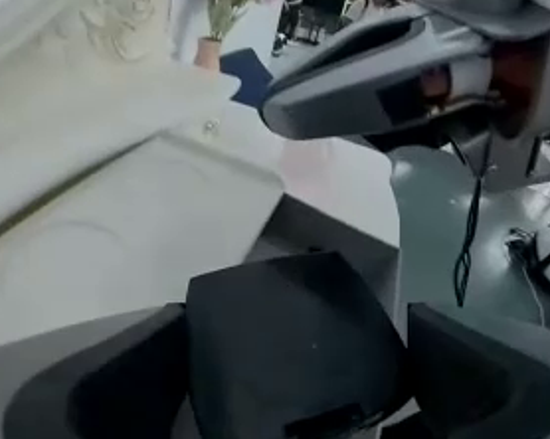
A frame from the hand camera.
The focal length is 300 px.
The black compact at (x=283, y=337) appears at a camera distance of 10 cm.
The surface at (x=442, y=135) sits 15 cm from the camera.
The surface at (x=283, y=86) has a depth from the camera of 13 cm.
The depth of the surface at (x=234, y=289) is 11 cm.
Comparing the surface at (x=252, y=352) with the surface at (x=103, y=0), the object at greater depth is the surface at (x=103, y=0).
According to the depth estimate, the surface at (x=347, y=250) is 29 cm from the camera.
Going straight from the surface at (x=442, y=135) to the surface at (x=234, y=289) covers 14 cm.
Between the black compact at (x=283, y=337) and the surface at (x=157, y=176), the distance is 20 cm.
